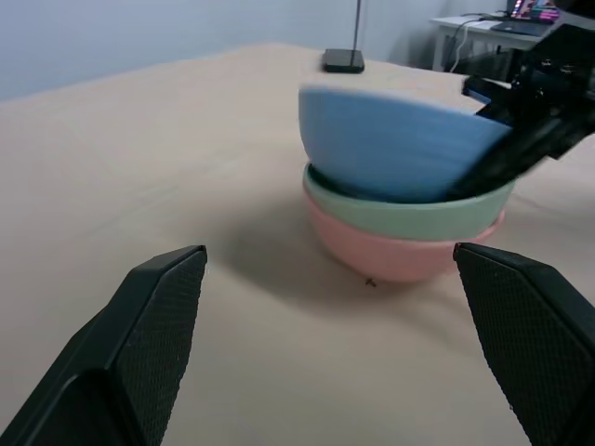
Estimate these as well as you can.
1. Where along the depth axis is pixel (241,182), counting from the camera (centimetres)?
35.1 centimetres or so.
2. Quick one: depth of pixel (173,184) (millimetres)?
About 348 millimetres.
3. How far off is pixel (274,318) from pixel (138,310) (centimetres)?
Estimated: 16.2 centimetres.
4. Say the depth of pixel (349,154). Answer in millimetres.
Depth: 196 millimetres.
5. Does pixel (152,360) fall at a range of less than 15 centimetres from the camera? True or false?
True.
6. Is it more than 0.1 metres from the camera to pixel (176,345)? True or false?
False.
